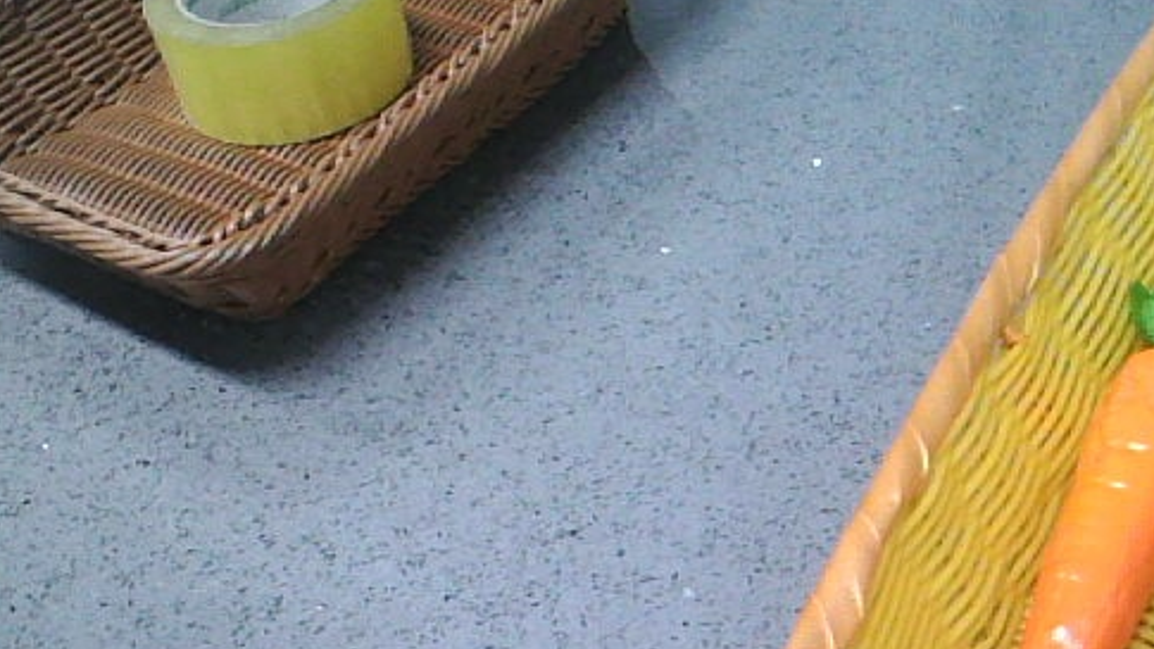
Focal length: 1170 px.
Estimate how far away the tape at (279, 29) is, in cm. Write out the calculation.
Real size ~ 10.3 cm
Opposite edges: (166, 61), (400, 6)
Apparent size = sqrt((400 - 166)**2 + (61 - 6)**2) = 240 px
Depth = focal length * real size / apparent size = 1170 * 10.3 / 240 = 50.2 cm
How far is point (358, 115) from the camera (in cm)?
52.4
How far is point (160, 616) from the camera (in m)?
0.377
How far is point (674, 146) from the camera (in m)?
0.523
